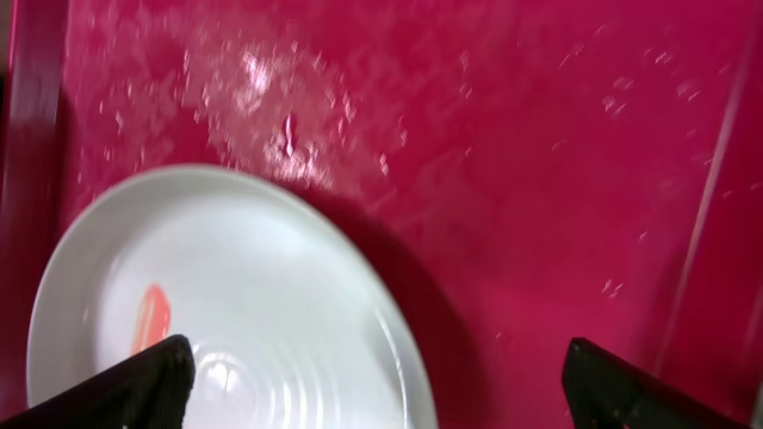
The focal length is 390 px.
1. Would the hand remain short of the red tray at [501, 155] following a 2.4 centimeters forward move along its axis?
yes
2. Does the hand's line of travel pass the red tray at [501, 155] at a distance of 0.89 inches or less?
no
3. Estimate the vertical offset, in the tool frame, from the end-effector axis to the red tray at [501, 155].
3.5 centimeters up
